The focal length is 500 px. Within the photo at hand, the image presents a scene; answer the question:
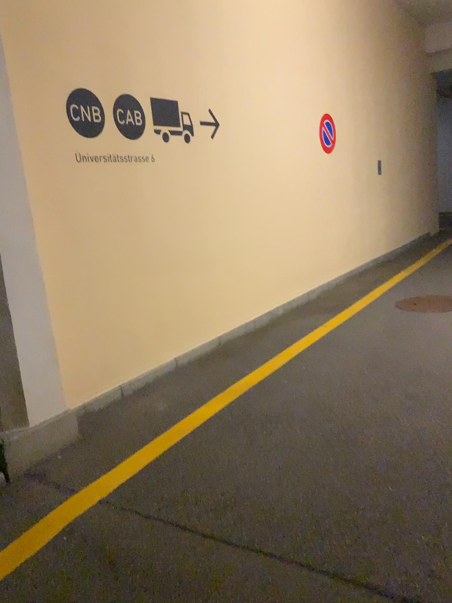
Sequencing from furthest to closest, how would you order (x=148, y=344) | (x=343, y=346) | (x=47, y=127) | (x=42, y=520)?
1. (x=343, y=346)
2. (x=148, y=344)
3. (x=47, y=127)
4. (x=42, y=520)

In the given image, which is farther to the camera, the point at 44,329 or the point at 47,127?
the point at 47,127

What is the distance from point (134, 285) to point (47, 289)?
0.79 metres

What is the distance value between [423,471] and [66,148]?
2.89 meters

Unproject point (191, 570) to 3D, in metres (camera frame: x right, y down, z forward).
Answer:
(-0.14, 1.09, 1.99)

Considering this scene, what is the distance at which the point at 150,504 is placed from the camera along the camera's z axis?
242 centimetres

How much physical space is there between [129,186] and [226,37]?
2.03m

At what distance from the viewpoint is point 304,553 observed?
1.98 m

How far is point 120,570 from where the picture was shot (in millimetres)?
2033

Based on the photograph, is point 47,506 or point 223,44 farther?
point 223,44

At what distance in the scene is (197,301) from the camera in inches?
179

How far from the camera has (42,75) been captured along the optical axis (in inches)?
125

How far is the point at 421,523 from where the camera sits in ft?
6.82

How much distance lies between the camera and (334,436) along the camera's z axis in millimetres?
2844

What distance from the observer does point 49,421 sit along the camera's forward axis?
3.01 m

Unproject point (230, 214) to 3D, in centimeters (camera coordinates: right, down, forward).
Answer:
(6, -79, 489)

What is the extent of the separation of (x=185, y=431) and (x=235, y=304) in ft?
6.80

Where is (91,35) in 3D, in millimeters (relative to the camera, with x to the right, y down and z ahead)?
(-929, -1809, 3486)

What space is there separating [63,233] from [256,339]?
7.11ft

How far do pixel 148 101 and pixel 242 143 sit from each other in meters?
1.30

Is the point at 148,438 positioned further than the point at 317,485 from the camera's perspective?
Yes

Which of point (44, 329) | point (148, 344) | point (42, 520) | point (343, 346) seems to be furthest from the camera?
point (343, 346)

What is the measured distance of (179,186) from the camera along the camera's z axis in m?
4.28
